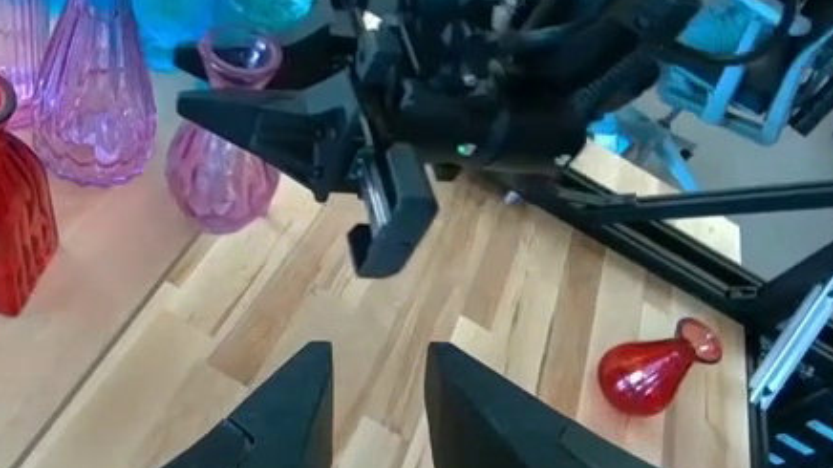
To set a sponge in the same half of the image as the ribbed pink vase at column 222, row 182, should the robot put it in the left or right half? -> left
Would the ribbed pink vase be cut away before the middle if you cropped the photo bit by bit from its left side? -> yes
